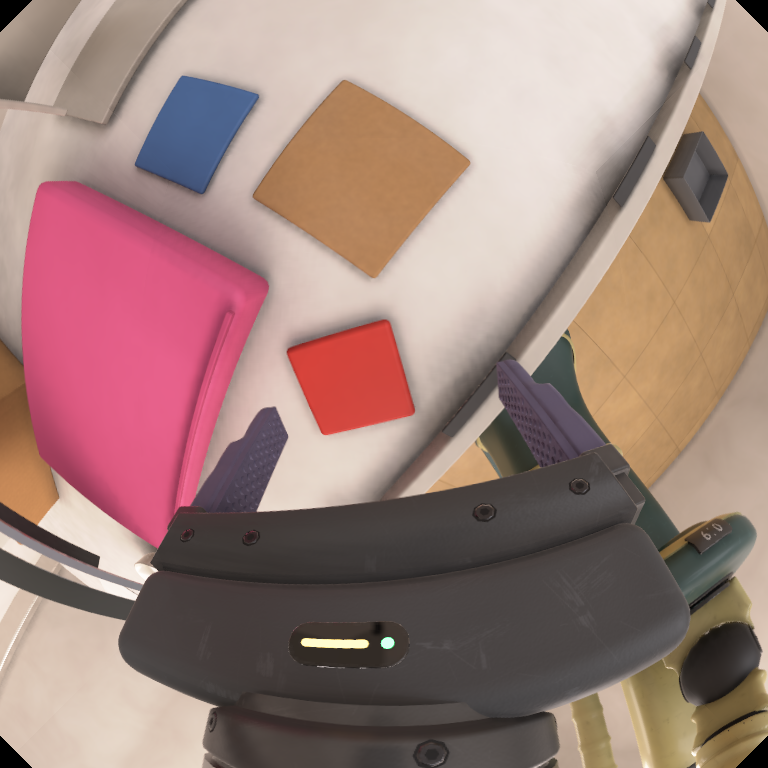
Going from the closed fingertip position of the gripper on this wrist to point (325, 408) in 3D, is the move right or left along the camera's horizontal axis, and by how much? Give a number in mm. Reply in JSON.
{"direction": "left", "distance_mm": 44}

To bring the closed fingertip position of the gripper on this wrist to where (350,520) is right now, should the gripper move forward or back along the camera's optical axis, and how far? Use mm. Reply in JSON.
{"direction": "back", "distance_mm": 91}

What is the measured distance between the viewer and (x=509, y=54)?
0.379 ft

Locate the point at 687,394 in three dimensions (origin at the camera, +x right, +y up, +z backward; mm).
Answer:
(1713, -59, -1180)

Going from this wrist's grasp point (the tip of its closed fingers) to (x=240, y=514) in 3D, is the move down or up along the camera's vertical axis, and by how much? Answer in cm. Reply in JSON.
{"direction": "down", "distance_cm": 2.3}

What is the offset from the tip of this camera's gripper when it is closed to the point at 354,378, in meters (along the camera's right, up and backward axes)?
(-0.021, 0.013, -0.063)

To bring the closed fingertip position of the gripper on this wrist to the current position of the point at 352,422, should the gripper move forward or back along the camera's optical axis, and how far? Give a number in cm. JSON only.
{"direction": "forward", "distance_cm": 7.8}

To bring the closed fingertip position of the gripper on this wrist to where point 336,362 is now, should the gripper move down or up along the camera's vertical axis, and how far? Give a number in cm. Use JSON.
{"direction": "up", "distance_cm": 2.3}

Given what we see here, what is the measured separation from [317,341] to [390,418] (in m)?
0.077

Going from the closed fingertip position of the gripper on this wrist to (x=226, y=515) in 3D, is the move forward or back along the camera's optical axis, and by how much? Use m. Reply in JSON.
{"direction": "back", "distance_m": 0.084}

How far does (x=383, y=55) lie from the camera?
0.123 metres

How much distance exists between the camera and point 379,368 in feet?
0.695

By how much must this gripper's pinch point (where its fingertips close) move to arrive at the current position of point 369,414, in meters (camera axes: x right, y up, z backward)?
(-0.012, -0.013, -0.075)

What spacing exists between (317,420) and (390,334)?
0.086 metres

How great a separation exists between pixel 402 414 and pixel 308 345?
0.083m

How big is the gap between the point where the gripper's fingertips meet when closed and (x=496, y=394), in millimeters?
90

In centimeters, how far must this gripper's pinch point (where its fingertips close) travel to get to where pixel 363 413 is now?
7.8

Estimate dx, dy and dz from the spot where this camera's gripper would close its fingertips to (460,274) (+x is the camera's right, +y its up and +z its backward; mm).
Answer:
(49, 80, -38)

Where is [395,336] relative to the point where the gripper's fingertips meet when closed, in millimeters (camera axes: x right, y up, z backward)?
(7, 41, -58)

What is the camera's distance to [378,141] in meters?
0.149
